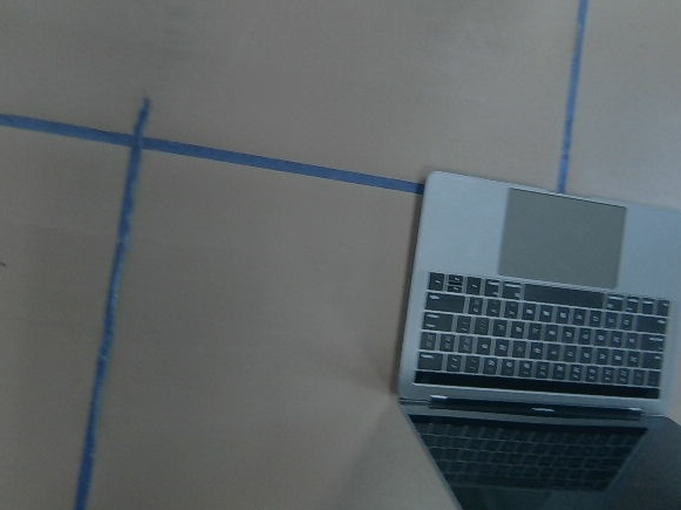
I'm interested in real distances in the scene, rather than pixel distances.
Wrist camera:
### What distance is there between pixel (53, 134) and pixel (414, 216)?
It comes to 31.3 centimeters.

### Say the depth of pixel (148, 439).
I'd say 45.6 centimeters.

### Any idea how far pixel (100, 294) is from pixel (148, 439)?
Best guess: 12.7 centimeters.

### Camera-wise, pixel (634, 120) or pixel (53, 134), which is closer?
Pixel (53, 134) is in front.

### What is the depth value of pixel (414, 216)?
Roughly 50.8 centimeters.

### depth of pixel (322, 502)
49.4 centimeters.

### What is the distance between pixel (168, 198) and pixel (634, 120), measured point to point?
47.2 centimeters

